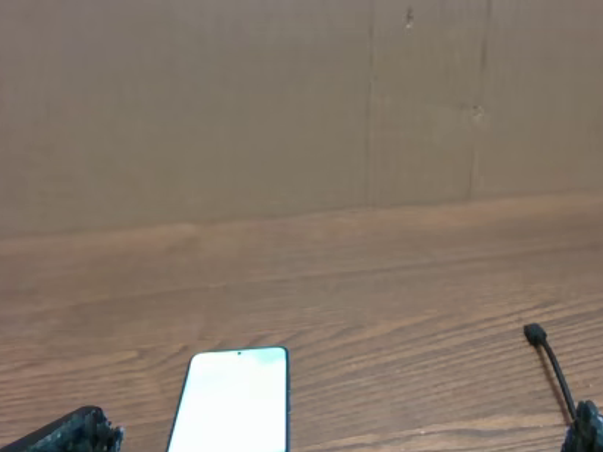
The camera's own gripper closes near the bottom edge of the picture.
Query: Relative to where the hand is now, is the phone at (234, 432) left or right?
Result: left
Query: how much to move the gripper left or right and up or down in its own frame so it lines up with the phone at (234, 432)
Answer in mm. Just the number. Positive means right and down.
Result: (-70, 156)
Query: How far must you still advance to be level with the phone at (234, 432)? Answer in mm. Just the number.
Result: 154
